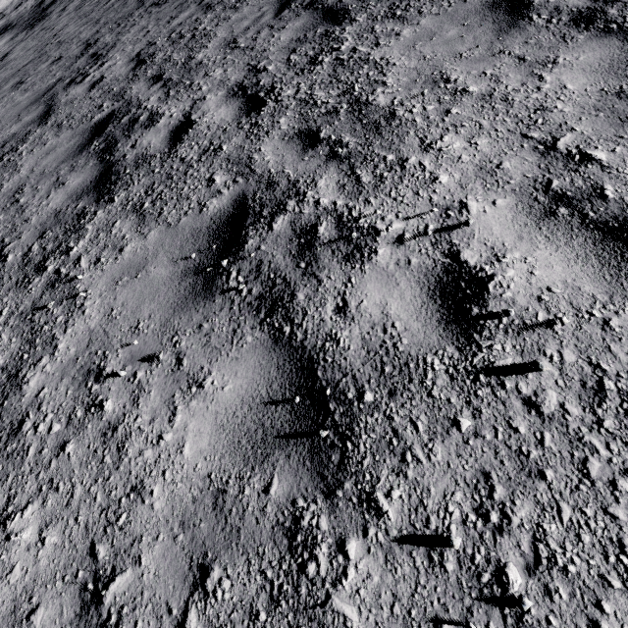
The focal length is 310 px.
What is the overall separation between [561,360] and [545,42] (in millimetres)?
3299

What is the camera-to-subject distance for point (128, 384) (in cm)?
229

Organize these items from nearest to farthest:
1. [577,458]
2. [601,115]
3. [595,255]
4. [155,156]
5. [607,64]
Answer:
[577,458] → [595,255] → [601,115] → [607,64] → [155,156]

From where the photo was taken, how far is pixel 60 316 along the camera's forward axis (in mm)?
2867

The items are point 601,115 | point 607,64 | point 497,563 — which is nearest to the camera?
point 497,563

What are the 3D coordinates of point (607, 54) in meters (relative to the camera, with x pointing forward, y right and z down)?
(2.75, 2.57, -2.27)

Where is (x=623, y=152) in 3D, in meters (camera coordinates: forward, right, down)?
(2.23, 2.20, -1.15)

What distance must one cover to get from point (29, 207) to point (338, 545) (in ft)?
17.8

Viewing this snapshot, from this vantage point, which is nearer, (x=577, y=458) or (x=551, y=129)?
(x=577, y=458)

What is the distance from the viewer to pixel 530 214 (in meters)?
2.16

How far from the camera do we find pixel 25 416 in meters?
2.37

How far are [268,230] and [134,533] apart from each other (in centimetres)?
226

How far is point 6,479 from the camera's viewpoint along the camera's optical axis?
214 cm

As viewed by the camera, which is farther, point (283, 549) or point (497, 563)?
point (283, 549)

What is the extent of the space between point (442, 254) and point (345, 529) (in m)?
1.75

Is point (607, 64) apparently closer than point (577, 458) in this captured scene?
No

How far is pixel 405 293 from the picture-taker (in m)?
2.09

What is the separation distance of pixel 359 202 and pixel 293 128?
1.50 metres

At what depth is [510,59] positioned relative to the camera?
9.96ft

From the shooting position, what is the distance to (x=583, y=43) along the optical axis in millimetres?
2891

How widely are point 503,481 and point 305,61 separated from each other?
5063 mm

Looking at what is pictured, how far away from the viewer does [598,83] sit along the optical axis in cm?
261

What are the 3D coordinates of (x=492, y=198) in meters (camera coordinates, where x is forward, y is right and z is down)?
(2.30, 1.30, -0.84)
